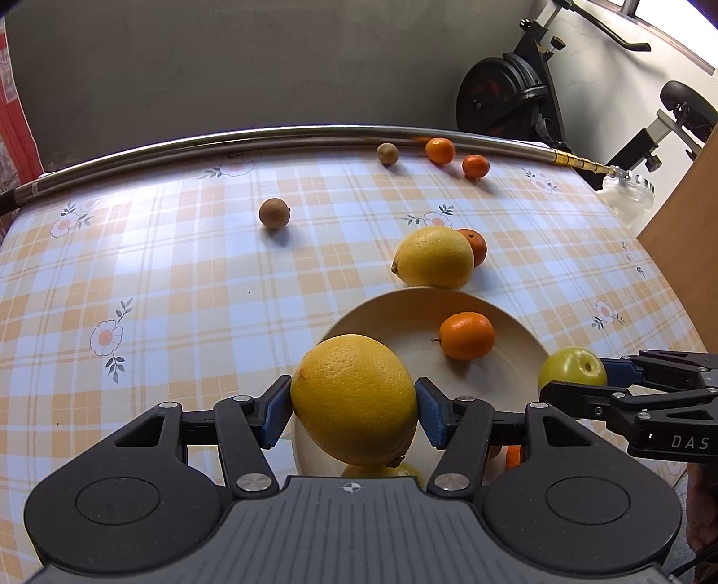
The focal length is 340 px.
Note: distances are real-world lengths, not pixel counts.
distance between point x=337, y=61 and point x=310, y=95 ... 186 millimetres
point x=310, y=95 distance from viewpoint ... 1200 millimetres
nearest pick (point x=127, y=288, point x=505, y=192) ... point x=127, y=288
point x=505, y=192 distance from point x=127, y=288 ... 440 millimetres
